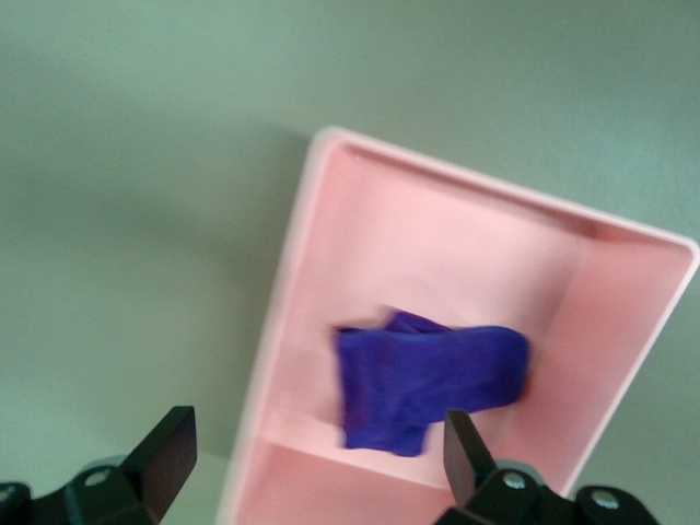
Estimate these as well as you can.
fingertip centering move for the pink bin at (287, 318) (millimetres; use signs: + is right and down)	-33, -7
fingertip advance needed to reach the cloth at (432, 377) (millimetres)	208
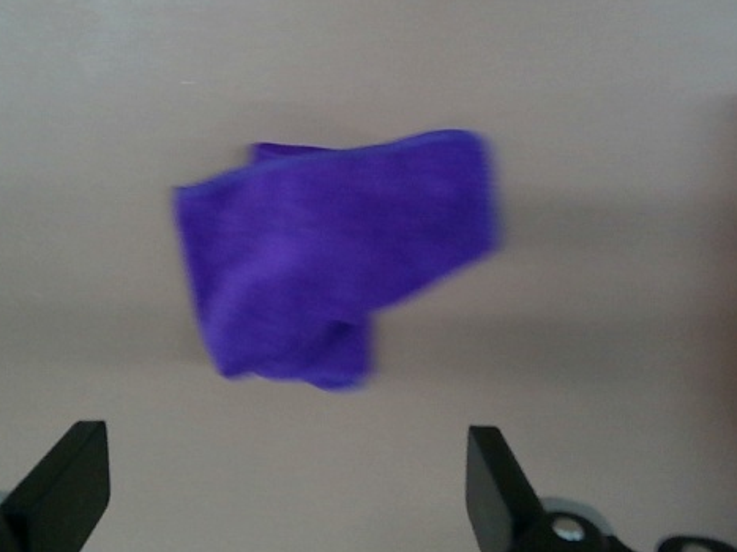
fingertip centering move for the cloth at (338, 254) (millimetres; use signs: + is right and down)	15, -19
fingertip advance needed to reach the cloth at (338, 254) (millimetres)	168
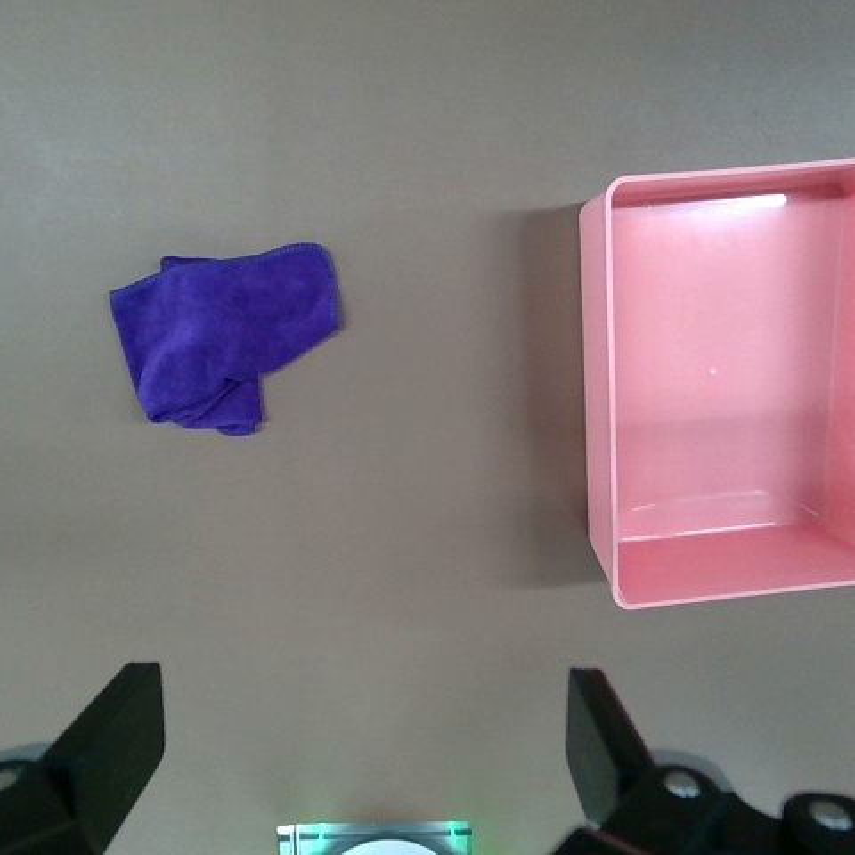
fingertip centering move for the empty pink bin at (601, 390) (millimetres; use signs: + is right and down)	155, -47
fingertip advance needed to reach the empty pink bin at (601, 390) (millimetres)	370
